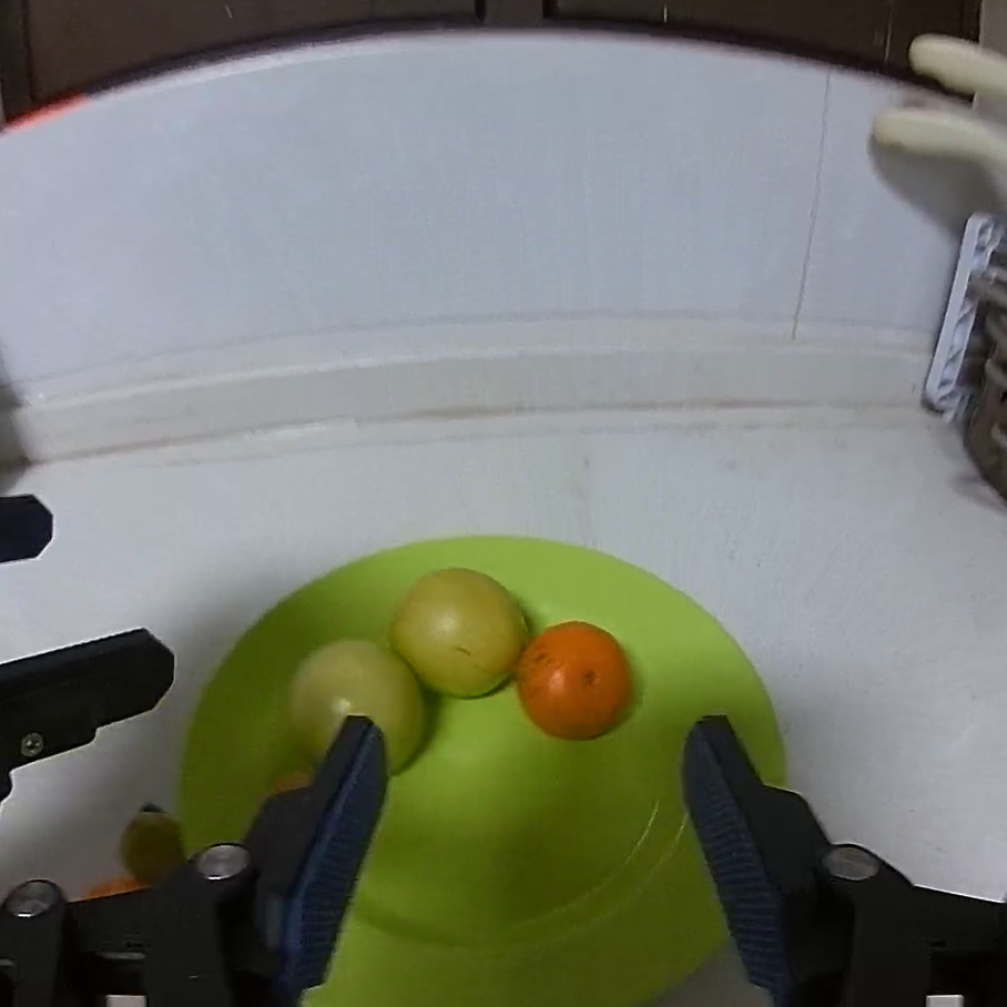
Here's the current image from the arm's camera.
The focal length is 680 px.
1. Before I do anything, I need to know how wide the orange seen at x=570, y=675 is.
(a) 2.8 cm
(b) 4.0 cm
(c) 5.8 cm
(b) 4.0 cm
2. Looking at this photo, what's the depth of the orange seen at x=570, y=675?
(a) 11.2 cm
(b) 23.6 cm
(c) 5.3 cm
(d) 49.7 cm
(b) 23.6 cm
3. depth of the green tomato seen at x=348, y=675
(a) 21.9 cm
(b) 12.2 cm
(a) 21.9 cm
